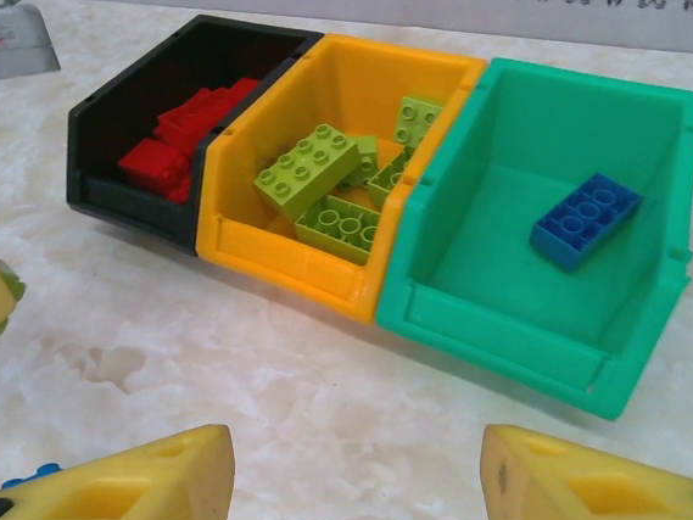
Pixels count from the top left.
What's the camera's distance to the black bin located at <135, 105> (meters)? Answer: approx. 0.351 m
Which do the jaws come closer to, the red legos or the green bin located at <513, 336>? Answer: the green bin
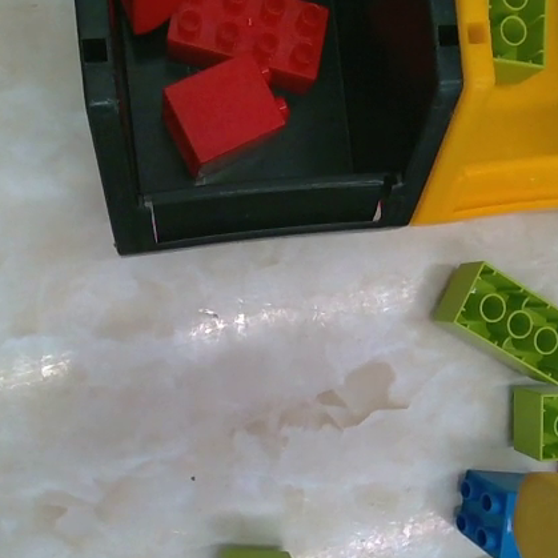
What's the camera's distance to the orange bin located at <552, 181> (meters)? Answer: approx. 0.220 m
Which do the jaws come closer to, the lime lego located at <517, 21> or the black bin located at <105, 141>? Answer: the black bin
